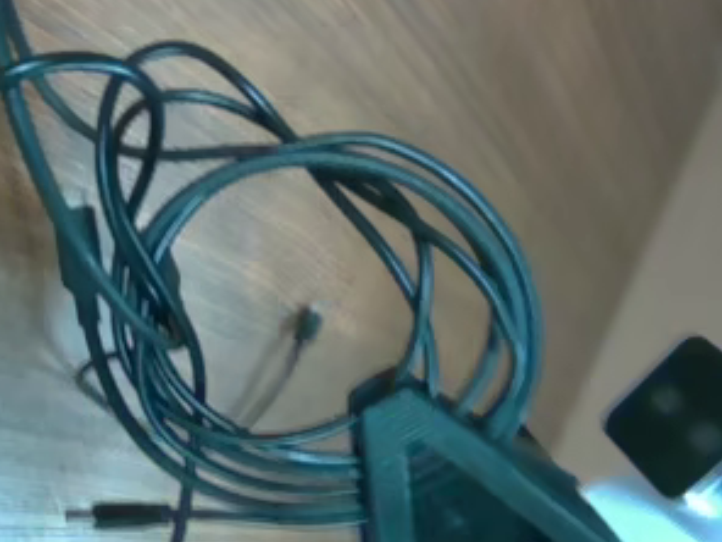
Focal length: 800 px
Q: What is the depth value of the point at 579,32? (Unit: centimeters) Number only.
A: 55.9
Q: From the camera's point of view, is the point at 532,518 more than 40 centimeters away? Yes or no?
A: no
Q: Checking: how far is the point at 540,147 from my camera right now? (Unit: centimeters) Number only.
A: 56.7
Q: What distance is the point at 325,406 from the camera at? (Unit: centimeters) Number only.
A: 44.7
